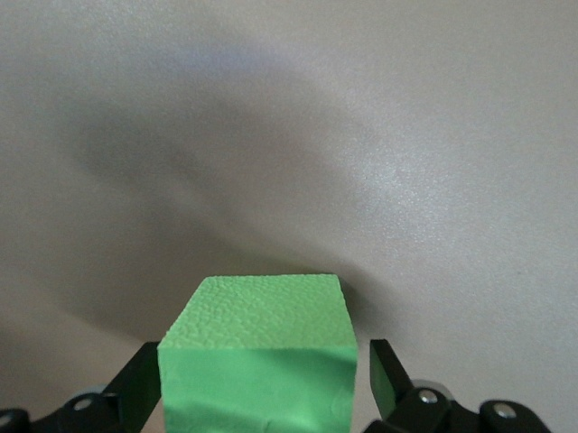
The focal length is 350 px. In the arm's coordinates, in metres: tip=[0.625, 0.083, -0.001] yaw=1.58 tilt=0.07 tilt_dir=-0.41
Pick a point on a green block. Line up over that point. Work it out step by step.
Green block: pixel (257, 355)
Spot straight below the gripper: (268, 341)
Offset right in the picture ≈ 0.002 m
Offset up in the picture ≈ 0.030 m, after correcting for the viewing angle (in raw pixels, the point is below the landing spot)
Picture right, in the arm's axes = (cos(yaw), sin(yaw)) = (cos(1.58), sin(1.58)) = (-0.009, 1.000)
Picture up, in the arm's axes = (-sin(yaw), cos(yaw)) = (-1.000, -0.009)
Move = offset right × picture right + offset up × picture up = 0.002 × (-0.009, 1.000) + 0.030 × (-1.000, -0.009) = (-0.030, 0.002) m
Target = tip + move = (0.625, 0.083) + (-0.030, 0.002) = (0.595, 0.085) m
Length of the move = √((-0.030)² + 0.002²) = 0.030 m
Already lined up (within 0.02 m)? 0.030 ≥ 0.02, so no
